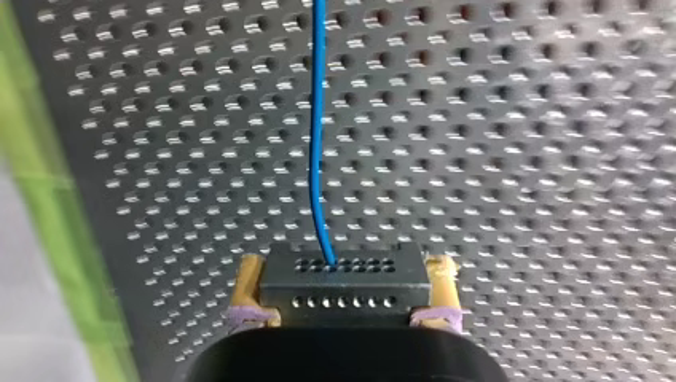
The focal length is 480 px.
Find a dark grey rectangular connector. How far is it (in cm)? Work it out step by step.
Position in the image: (362, 292)
Opposite edges: (260, 284), (429, 284)
Size in pixels = 429 − 260 = 169 px
True size ≈ 3.9 cm
Depth = focal length × true size / size in pixels = 480 × 3.9 / 169 = 11.1 cm
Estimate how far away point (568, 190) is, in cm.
27.3
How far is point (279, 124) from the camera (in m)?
0.27
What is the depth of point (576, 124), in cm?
25.2
